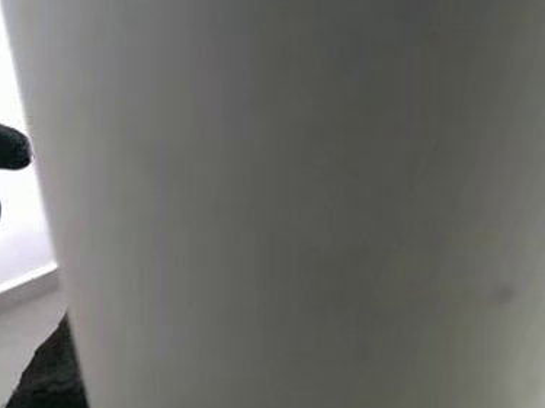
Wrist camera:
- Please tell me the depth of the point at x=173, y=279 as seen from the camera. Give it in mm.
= 52
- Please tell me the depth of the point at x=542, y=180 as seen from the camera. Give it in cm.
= 4.8
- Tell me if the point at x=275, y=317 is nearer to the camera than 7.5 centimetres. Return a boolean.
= true
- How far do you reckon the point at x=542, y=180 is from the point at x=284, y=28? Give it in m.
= 0.024
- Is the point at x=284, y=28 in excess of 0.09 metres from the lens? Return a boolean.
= false
